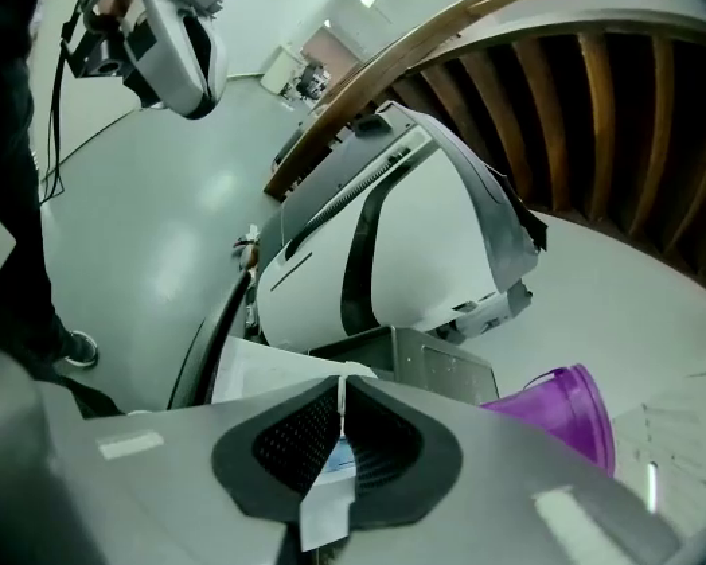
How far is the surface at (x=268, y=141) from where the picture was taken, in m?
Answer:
Approximately 1.843 m.
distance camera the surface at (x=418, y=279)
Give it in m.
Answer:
Approximately 0.423 m.
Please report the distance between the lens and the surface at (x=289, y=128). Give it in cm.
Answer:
Approximately 241.8 cm.
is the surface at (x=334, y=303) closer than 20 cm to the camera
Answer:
No.
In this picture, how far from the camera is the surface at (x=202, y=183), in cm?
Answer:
Approximately 104.9 cm.
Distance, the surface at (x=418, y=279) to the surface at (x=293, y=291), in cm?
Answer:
Approximately 36.6 cm.
